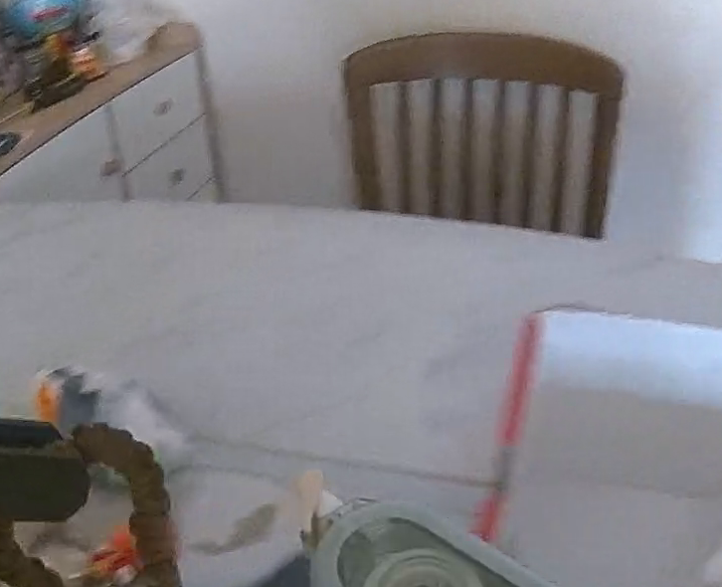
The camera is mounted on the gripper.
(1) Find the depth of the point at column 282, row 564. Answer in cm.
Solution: about 36.2 cm
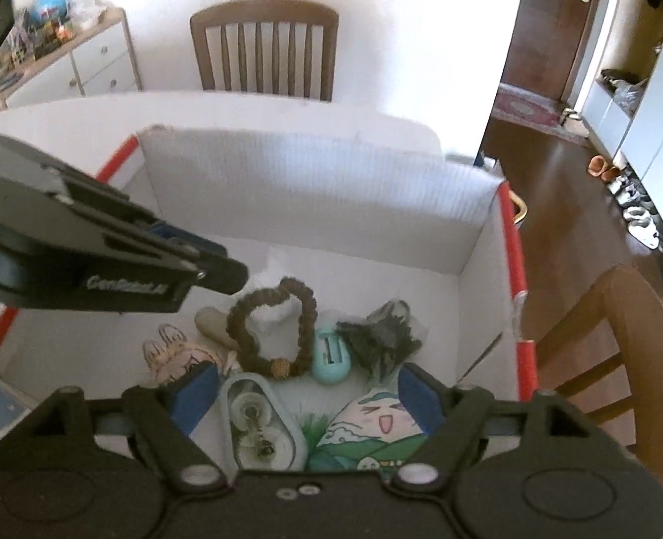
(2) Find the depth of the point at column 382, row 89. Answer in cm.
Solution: about 110.4 cm
